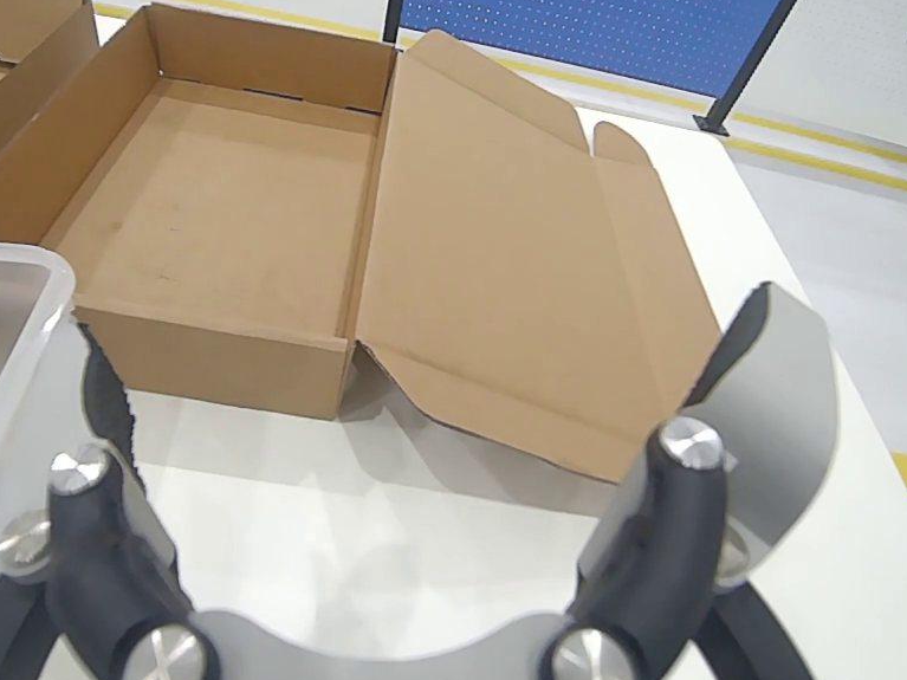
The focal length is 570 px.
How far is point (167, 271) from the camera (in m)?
0.359
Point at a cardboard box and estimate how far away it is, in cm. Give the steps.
Pixel: (257, 200)
Endpoints: (0, 155), (703, 290)
Size in the image = sqrt((703 - 0)**2 + (290 - 155)**2) = 716 px
True size ~ 48.3 cm
Depth = focal length * true size / size in the image = 570 * 48.3 / 716 = 38.5 cm
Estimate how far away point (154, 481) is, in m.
0.273
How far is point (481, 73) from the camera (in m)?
0.503
